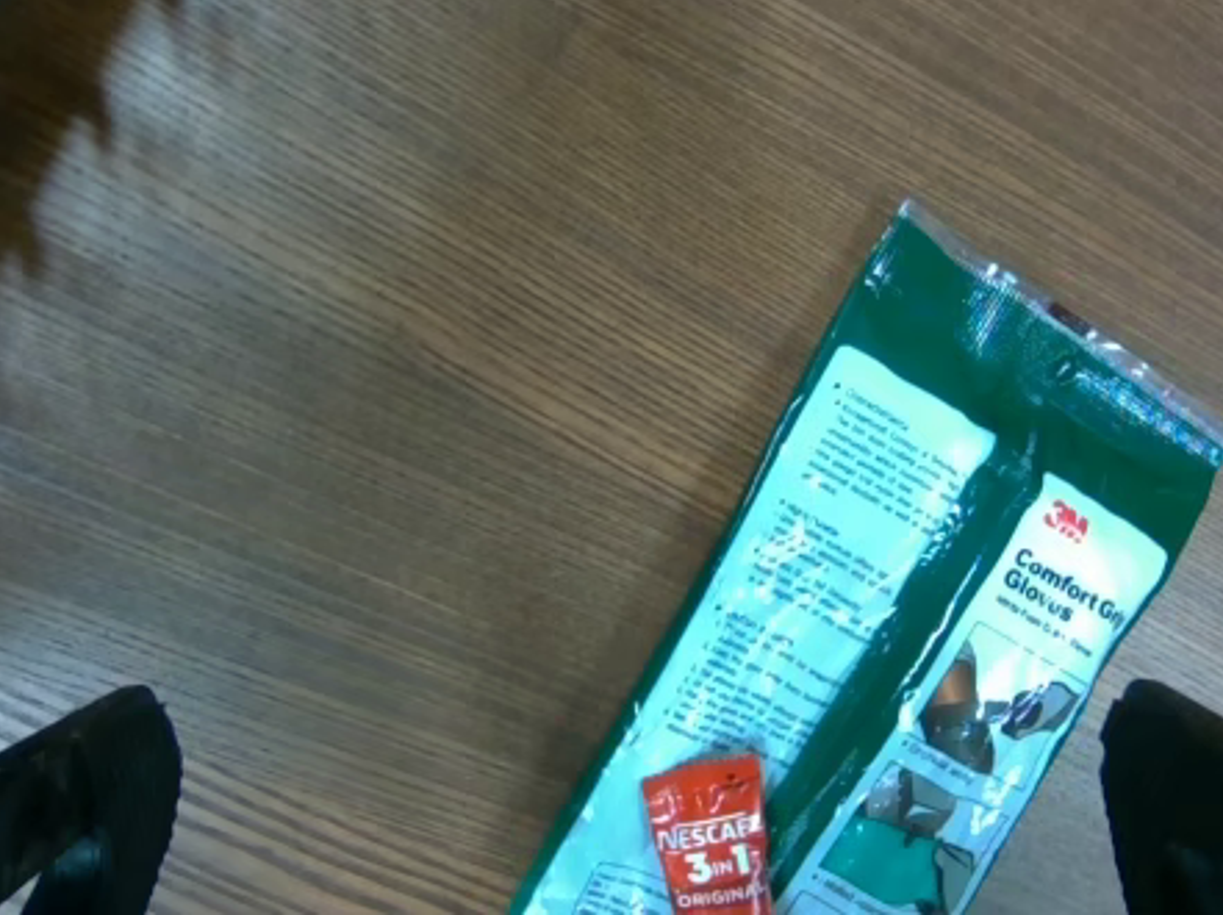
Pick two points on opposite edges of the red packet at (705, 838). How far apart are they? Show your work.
Real span ≈ 3.0 cm
Edge pixels: (657, 843), (764, 834)
Apparent span = √((764 - 657)² + (843 - 834)²) = 107 px
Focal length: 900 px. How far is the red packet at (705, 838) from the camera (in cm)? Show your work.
Depth = focal length · real span / apparent span = 900 · 3.0 / 107 = 25.2 cm
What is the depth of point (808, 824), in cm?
25.9
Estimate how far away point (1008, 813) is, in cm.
27.4
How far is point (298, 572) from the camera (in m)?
0.239
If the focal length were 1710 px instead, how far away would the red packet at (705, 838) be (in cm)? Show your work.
Depth = focal length · real span / apparent span = 1710 · 3.0 / 107 = 47.9 cm
